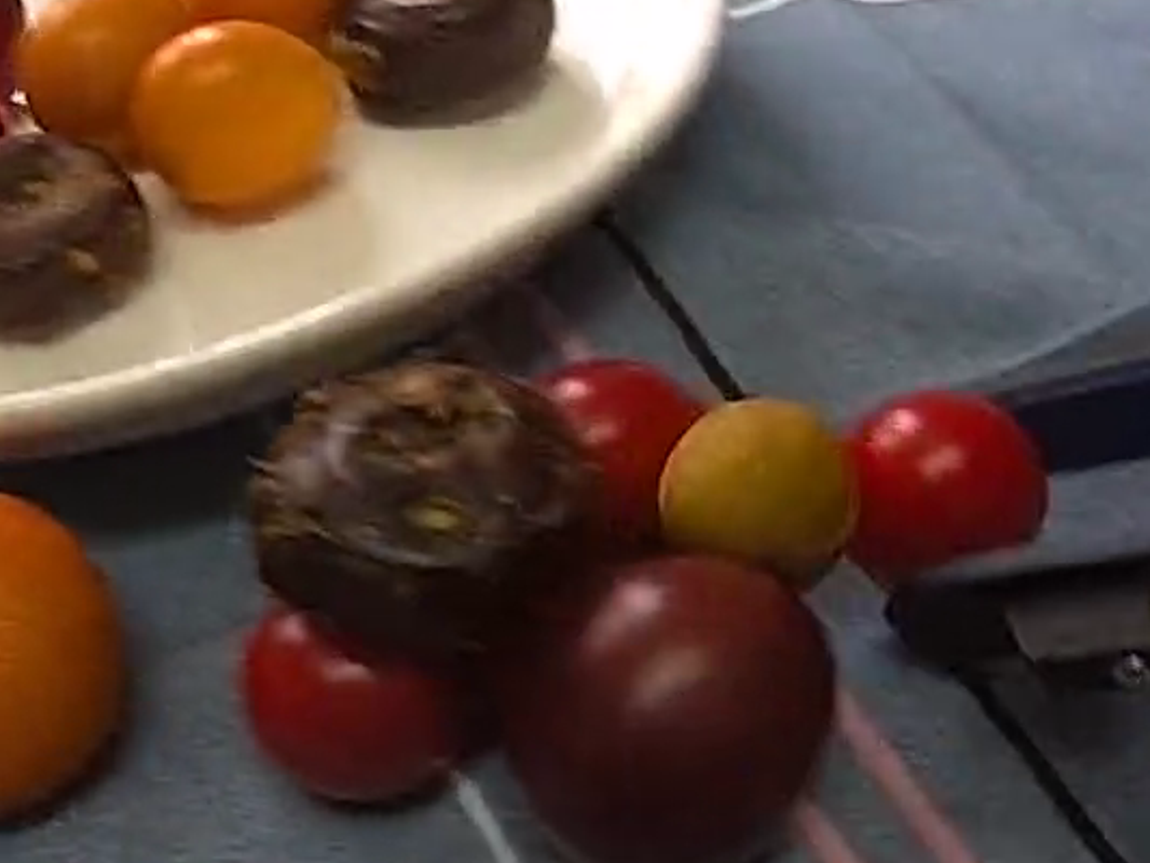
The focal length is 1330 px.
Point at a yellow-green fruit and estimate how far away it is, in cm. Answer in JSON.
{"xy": [751, 477], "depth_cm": 16.1}
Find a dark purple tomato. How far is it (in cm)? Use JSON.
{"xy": [667, 710], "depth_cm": 14.7}
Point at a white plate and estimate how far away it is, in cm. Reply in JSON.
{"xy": [154, 380], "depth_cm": 17.4}
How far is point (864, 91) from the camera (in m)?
0.281
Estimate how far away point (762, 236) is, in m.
0.241
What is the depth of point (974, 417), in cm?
17.3
